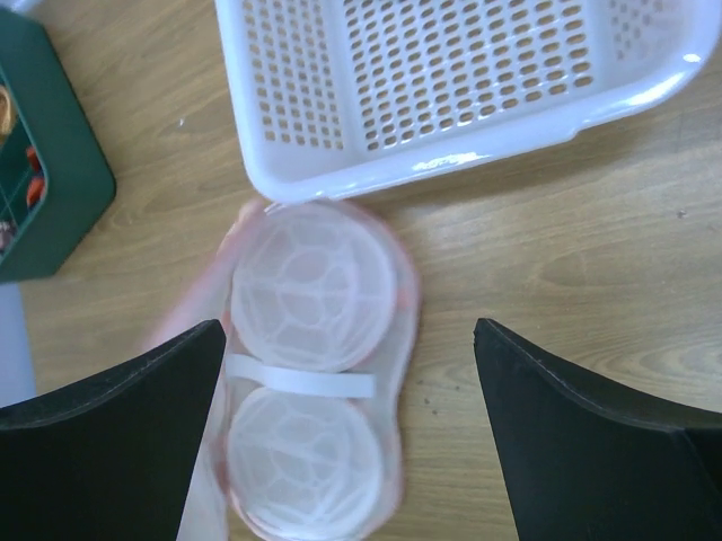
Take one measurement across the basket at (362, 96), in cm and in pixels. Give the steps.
Physical size ~ 24.6 cm
Edges: (232, 101), (660, 101)
Size in the image = 660 - 232 = 428 px
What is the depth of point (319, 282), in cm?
39.4
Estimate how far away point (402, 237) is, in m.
0.367
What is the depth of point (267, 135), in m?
0.308
